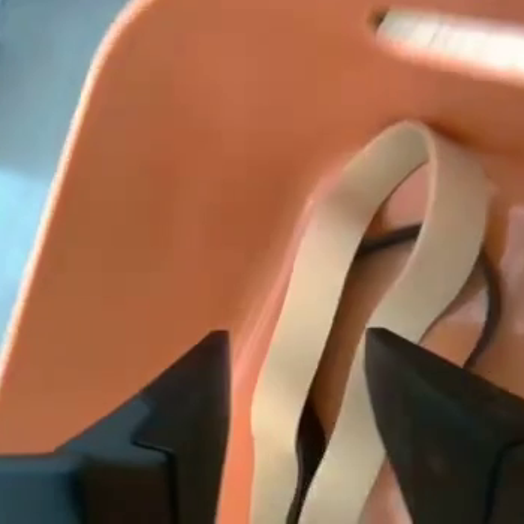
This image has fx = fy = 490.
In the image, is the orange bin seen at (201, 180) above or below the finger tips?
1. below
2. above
2
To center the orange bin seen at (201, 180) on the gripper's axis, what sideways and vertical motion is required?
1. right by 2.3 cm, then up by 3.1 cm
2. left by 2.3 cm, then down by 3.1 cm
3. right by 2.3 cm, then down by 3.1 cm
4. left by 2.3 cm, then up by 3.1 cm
4
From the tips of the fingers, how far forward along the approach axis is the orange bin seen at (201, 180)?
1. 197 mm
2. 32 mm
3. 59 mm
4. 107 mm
2
